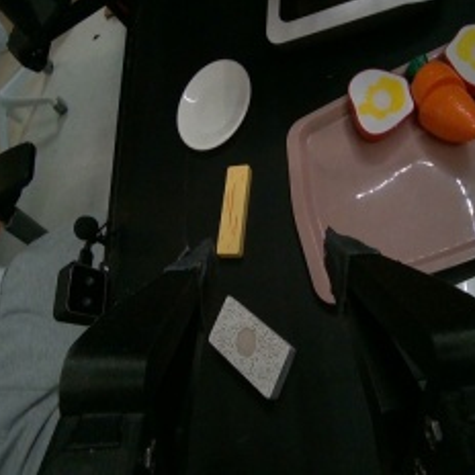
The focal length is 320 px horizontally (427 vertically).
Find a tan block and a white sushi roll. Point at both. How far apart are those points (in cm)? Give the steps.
Tan block: pixel (238, 211), depth ≈ 34.3 cm
White sushi roll: pixel (254, 347), depth ≈ 28.1 cm
Offset in the image plane ≈ 9.0 cm
Depth offset = 34.3 - 28.1 = 6.2 cm
Straight-line distance = √(offset in the image plane² + depth offset²) = √(9.0² + 6.2²) = 10.9 cm
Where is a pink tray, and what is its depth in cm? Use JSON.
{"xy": [400, 207], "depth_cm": 28.8}
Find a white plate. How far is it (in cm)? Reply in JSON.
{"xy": [213, 105], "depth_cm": 41.6}
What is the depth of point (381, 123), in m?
0.296
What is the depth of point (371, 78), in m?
0.313
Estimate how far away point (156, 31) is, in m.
0.531
